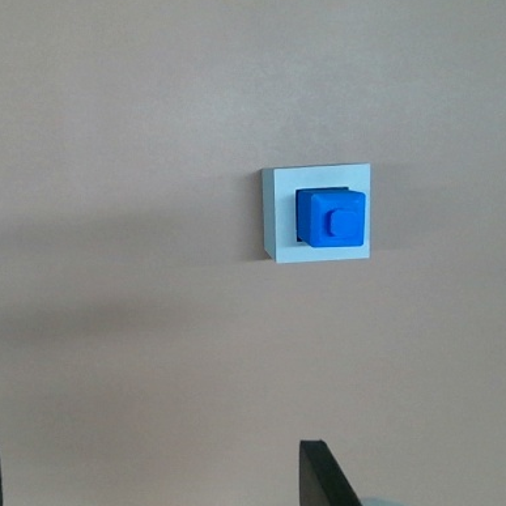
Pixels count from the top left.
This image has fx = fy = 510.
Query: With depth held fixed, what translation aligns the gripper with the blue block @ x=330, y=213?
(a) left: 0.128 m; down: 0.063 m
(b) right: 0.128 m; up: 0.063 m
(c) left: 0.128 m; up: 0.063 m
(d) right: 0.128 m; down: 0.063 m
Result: (b) right: 0.128 m; up: 0.063 m
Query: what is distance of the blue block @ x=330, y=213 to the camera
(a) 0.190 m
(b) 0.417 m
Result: (b) 0.417 m
